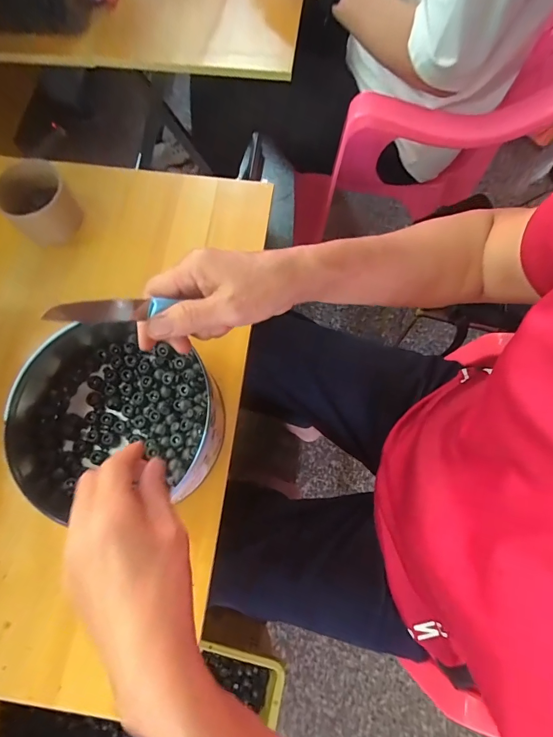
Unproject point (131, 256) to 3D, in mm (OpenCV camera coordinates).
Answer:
(-192, -146, 486)

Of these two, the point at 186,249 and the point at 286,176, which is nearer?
the point at 186,249

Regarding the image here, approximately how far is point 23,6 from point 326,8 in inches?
17.16

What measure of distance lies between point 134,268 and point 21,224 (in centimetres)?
13.2

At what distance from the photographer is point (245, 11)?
0.586 meters

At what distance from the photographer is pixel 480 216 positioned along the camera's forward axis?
350 millimetres

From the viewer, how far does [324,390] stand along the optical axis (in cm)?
51.4

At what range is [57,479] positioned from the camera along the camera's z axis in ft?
1.184

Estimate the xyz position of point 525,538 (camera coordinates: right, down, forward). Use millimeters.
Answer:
(137, 94, 201)

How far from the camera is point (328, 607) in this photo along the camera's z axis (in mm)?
428

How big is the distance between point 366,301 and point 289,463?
0.617 meters

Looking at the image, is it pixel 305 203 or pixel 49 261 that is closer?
pixel 49 261

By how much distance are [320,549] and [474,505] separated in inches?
8.89

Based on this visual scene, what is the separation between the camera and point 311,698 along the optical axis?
74.9cm

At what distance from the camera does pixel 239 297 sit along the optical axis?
10.52 inches

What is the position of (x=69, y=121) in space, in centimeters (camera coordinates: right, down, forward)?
(-64.9, -76.8, 116.7)

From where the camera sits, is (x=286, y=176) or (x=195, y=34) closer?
(x=195, y=34)

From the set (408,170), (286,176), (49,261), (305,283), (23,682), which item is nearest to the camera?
(305,283)

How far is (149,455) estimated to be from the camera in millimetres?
361

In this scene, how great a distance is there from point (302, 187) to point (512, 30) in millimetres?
423

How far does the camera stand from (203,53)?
1.810 feet

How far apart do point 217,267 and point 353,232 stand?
0.999 m

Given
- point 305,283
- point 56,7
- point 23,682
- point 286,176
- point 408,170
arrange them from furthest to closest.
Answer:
point 286,176
point 408,170
point 56,7
point 23,682
point 305,283
